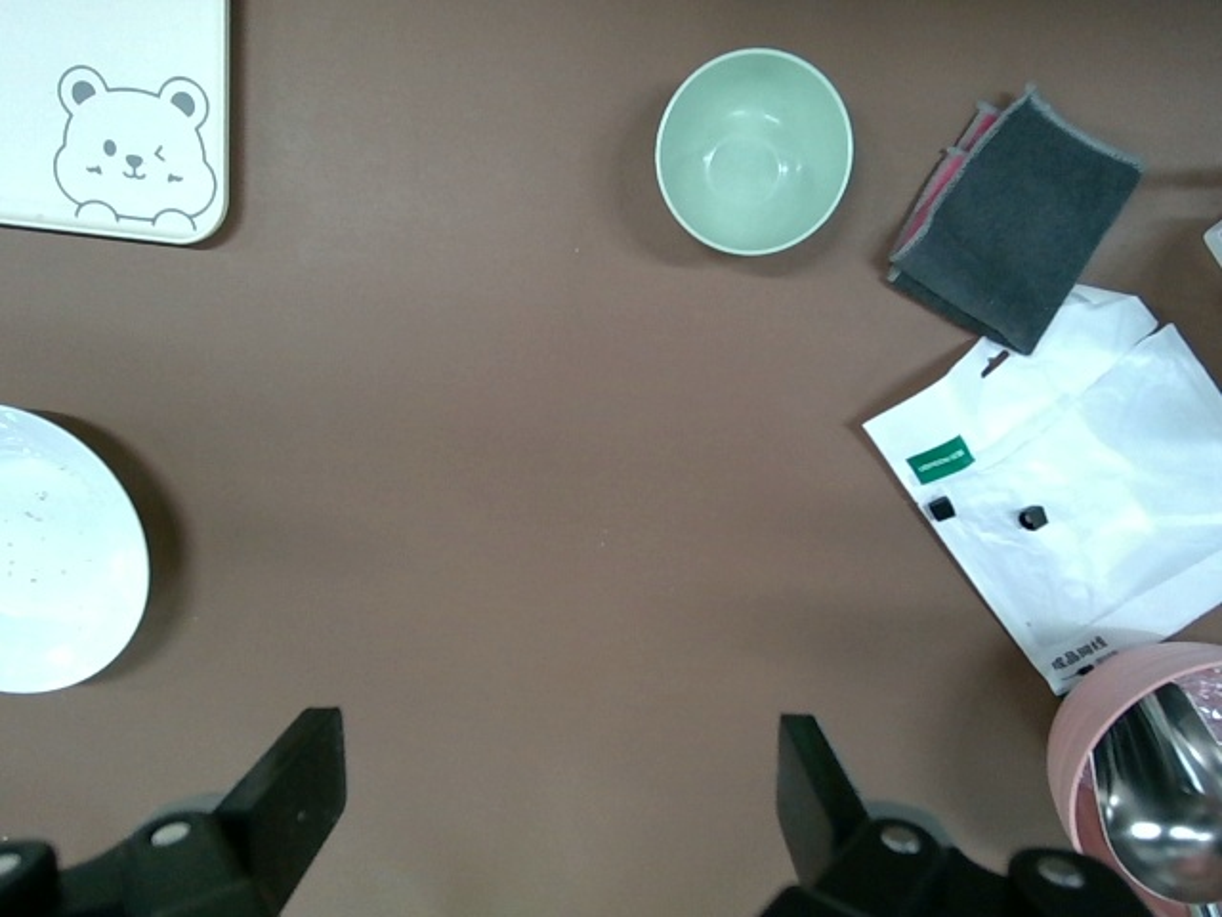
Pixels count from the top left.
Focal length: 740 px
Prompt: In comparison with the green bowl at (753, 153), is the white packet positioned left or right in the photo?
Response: right

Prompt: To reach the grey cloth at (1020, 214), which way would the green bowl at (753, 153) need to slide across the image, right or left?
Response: right

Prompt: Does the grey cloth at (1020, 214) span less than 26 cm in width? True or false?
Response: true

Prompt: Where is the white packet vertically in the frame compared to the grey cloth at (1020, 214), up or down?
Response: down

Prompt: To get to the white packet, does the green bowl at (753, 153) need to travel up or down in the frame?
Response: down

